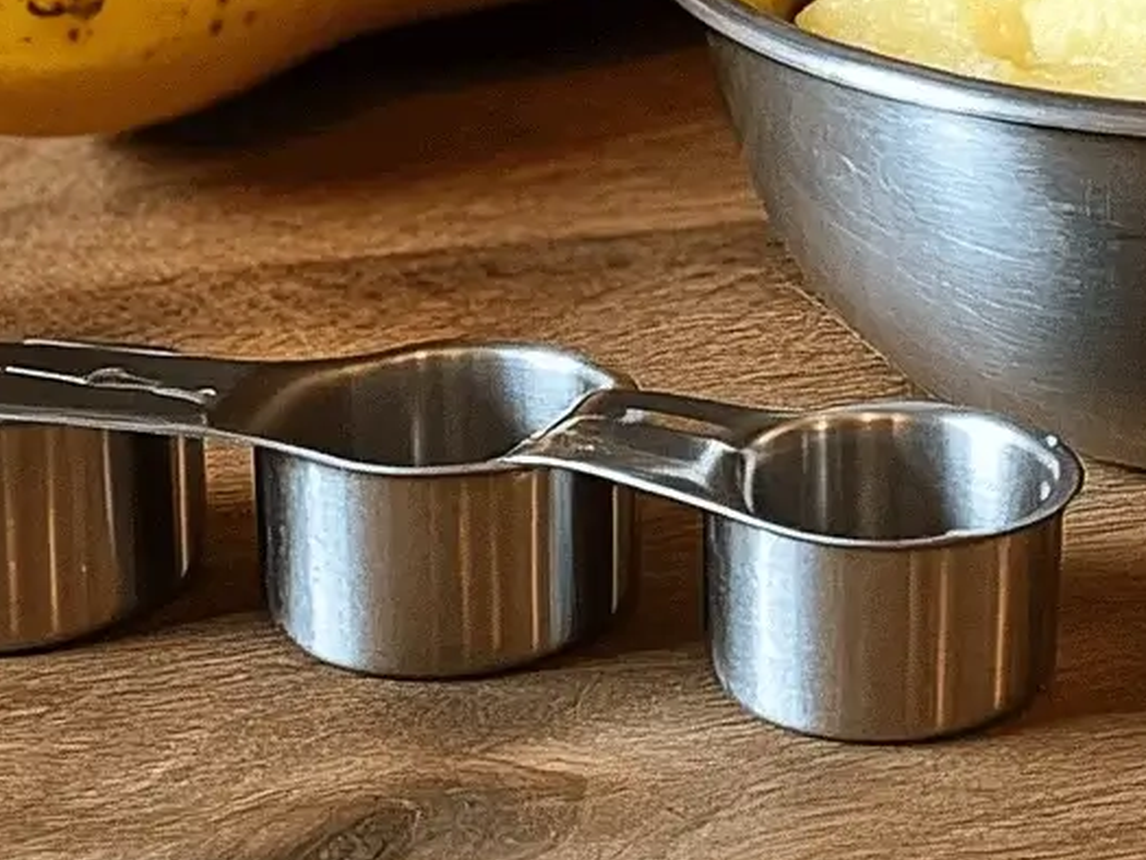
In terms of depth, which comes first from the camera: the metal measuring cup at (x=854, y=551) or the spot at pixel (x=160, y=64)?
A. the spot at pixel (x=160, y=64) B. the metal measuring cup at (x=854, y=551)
B
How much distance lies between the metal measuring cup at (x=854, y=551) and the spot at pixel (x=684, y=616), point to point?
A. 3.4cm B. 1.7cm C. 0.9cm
A
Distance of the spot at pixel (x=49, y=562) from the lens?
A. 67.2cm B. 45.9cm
B
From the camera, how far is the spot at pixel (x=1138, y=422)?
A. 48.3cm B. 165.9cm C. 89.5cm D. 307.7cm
A
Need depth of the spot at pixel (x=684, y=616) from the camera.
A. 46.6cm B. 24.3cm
A
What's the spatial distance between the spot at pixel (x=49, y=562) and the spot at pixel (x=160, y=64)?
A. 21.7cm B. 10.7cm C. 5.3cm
B
